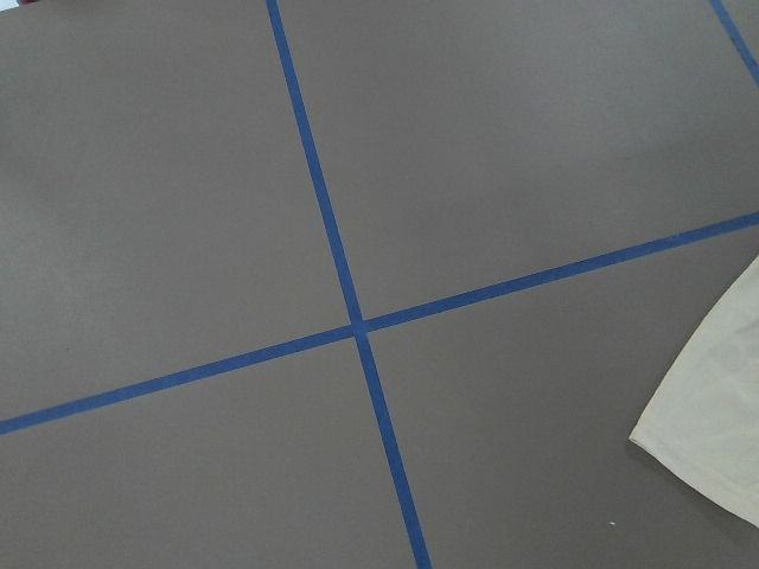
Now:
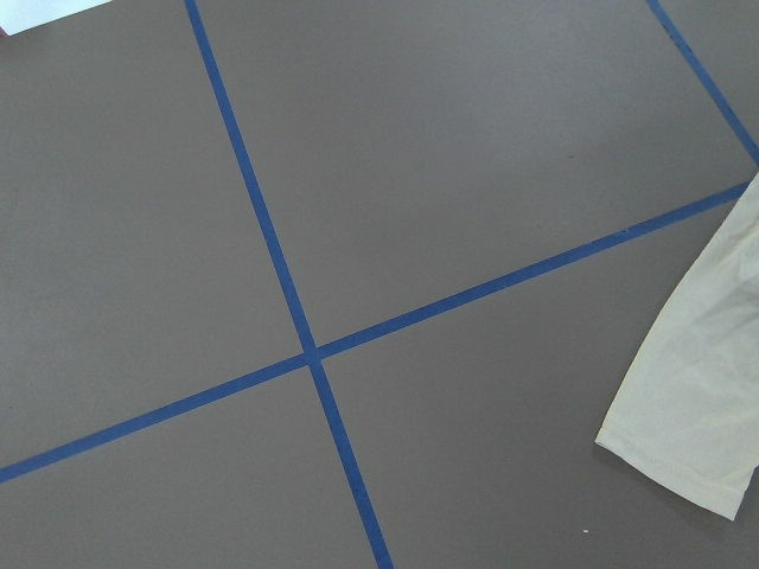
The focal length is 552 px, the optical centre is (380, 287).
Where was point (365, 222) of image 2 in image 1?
[420, 204]
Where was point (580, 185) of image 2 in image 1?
[635, 188]
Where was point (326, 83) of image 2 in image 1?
[392, 66]
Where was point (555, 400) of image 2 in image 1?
[593, 394]
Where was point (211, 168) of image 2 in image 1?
[275, 139]
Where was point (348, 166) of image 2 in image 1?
[407, 149]
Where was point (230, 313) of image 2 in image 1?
[283, 280]
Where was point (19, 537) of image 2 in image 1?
[67, 472]
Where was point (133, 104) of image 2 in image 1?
[203, 71]
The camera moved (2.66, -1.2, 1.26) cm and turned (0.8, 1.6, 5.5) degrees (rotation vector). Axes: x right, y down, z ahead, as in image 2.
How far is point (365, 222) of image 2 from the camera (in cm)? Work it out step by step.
Same point in image 1: (420, 204)
Lens distortion: small
Corrected for the turn = (420, 204) rotated by (-0.8, -1.6, -5.5) degrees = (397, 209)
Parallax in x = 397 - 365 = 32 px
Pixels from centre = 397 - 380 = 17 px
Depth = (focal length · move right - pixels from centre · move ahead) / parallax = (552 · 2.66 - 17 · 1.26) / 32 = (1468.32 - 21.42) / 32 = 1446.9 / 32 = 45.2 cm
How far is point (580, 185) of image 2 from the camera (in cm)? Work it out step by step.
Same point in image 1: (635, 188)
Lens distortion: small
Corrected for the turn = (635, 188) rotated by (-0.8, -1.6, -5.5) degrees = (606, 174)
Parallax in x = 606 - 580 = 26 px
Pixels from centre = 606 - 380 = 226 px
Depth = (focal length · move right - pixels from centre · move ahead) / parallax = (552 · 2.66 - 226 · 1.26) / 26 = (1468.32 - 284.76) / 26 = 1183.56 / 26 = 45.5 cm
